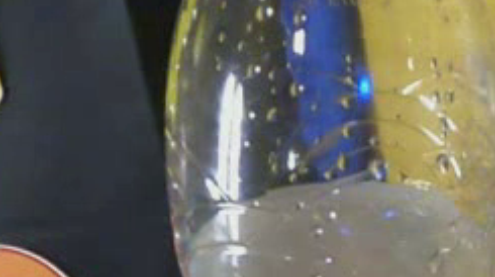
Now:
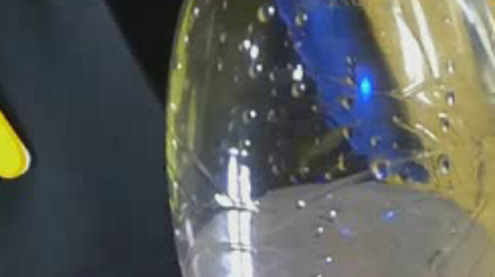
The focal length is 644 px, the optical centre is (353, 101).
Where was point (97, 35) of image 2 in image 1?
out of view
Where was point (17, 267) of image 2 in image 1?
out of view
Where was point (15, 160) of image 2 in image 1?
out of view
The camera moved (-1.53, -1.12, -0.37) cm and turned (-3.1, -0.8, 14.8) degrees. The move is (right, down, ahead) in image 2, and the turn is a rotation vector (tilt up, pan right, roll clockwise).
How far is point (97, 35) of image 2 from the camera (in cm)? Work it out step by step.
Match in image 1: out of view, so can't triangulate
Estimated depth ≈ 58.1 cm
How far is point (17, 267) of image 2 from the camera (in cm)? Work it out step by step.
Match in image 1: out of view, so can't triangulate
Estimated depth ≈ 59.0 cm
